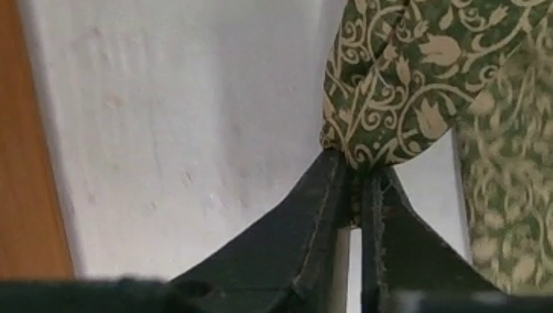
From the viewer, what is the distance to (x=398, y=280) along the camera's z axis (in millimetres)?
79

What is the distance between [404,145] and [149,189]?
68 mm

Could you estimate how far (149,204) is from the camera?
16.9 cm

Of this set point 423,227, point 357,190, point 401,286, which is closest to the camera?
point 401,286

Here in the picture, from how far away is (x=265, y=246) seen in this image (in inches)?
3.63

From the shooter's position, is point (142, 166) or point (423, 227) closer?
point (423, 227)

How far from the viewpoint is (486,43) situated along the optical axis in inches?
4.54

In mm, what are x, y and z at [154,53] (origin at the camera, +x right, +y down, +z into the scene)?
(-26, -23, 149)

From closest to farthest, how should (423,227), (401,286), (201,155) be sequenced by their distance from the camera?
1. (401,286)
2. (423,227)
3. (201,155)

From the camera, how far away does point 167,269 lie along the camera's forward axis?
0.18 metres

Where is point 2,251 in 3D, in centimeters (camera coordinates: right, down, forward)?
(-5.5, 1.9, 14.7)

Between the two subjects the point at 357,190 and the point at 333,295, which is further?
the point at 357,190

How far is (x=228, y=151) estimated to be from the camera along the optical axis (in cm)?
15.9

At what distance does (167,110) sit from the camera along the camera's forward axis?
0.16 metres

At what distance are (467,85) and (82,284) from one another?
9.7cm

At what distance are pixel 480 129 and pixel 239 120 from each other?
5.5 centimetres

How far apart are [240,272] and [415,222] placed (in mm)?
30

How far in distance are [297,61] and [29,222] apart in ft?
0.23

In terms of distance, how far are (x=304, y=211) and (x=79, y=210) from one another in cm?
8.5

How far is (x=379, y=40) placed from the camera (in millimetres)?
122

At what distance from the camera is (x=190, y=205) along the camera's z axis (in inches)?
6.62

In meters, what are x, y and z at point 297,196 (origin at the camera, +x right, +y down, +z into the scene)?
(0.004, 0.007, 0.113)

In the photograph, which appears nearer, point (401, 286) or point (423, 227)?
point (401, 286)
